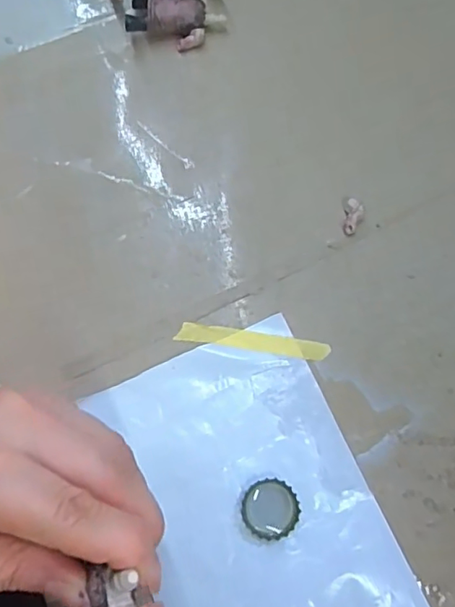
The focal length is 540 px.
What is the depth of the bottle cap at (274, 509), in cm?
27.3
